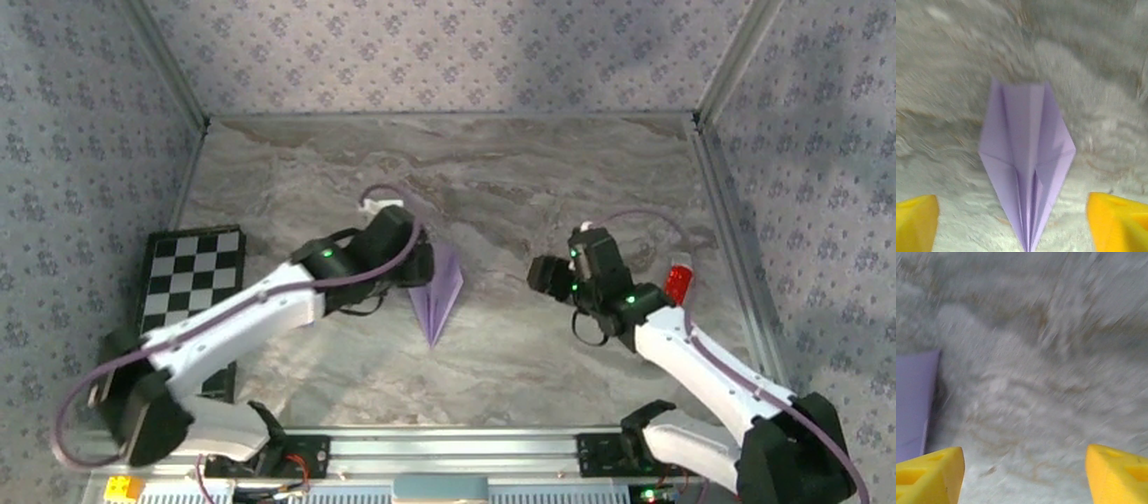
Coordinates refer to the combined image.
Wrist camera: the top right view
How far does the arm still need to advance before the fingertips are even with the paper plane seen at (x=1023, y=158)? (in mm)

143 millimeters

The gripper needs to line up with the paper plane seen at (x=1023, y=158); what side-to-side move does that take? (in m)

0.015 meters to the right

